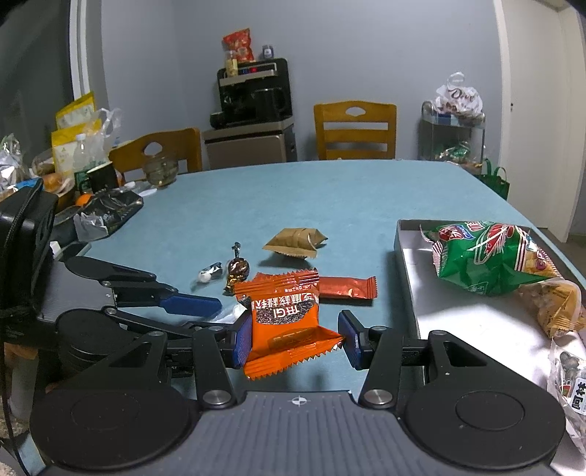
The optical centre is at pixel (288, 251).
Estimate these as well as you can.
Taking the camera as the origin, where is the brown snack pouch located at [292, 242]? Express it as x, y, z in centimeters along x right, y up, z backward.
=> (-1.0, 1.1, -31.8)
